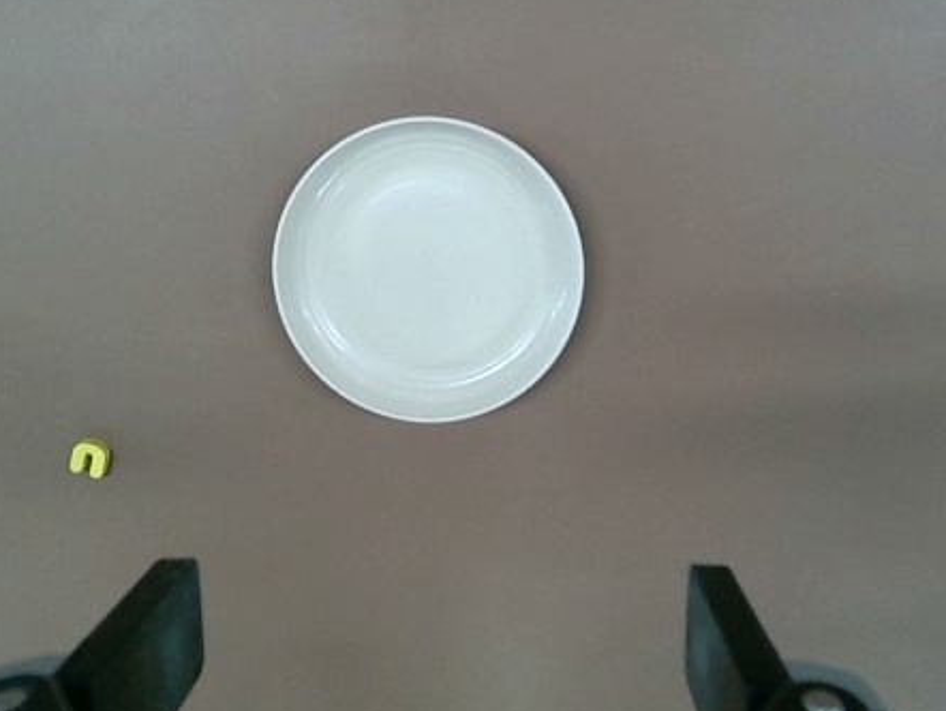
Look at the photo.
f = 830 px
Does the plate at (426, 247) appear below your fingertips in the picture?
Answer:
No.
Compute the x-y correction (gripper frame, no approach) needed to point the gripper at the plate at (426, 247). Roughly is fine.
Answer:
Go 37 mm to the left and 38 mm up.
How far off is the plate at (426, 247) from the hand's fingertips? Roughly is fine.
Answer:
About 391 mm straight-line.
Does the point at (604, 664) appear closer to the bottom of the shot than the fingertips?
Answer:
Yes.
